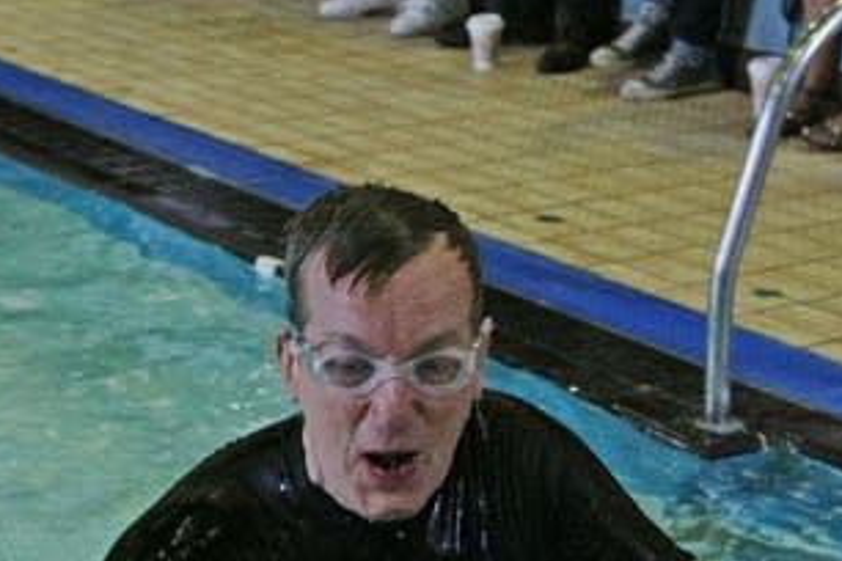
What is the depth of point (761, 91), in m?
7.367
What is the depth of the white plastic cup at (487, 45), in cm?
863.3
